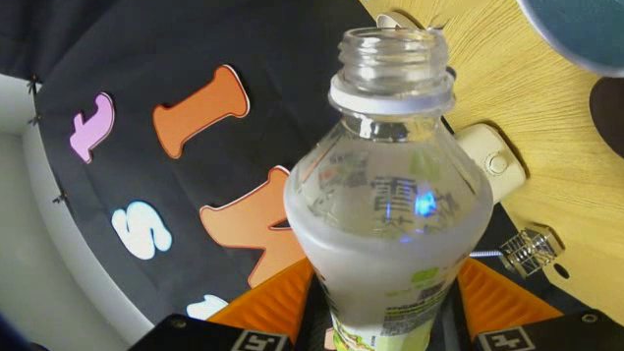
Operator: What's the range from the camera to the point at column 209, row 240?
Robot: about 0.874 metres
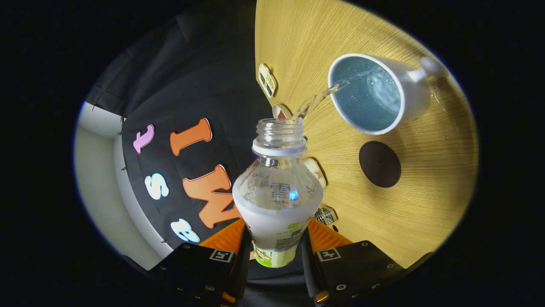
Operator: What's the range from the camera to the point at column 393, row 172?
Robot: about 0.212 metres
